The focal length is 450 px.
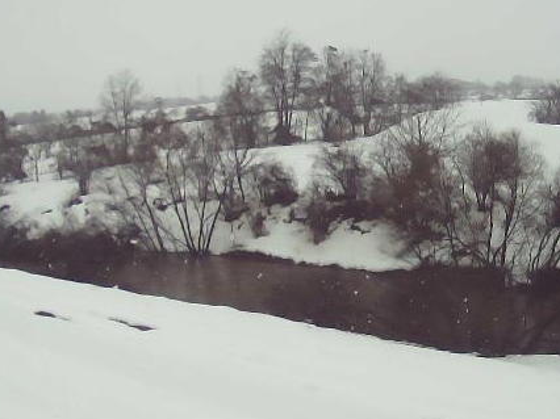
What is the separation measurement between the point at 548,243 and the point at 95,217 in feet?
82.2

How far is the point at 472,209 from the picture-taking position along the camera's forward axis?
23643 mm

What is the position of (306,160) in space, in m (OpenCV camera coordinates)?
(1.91, -3.50, 32.53)

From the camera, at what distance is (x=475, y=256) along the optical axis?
2062cm

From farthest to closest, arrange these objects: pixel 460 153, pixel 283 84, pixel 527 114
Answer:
pixel 283 84, pixel 527 114, pixel 460 153

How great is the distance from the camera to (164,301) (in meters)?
10.3

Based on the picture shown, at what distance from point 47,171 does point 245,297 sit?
3587 centimetres

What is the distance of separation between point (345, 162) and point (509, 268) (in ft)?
38.4

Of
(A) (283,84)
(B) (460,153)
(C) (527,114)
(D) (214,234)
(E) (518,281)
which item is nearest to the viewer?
(E) (518,281)

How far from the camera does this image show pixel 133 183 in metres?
29.2

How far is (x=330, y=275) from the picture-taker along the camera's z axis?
77.0 feet

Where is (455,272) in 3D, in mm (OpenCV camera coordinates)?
(7979, 2888, 20706)

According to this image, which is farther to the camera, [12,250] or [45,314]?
[12,250]

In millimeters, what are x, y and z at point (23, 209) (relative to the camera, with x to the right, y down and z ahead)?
(-19472, -8, 32884)

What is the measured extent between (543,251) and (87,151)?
34.4m

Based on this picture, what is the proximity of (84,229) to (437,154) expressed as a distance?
2125 cm

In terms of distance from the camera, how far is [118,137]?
139ft

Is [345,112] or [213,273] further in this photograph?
[345,112]

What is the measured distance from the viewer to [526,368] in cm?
879

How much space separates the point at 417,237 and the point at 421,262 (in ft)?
4.96

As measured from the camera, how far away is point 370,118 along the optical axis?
41206 mm

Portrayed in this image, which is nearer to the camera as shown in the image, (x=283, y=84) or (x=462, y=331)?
(x=462, y=331)

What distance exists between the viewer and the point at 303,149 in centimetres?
3544
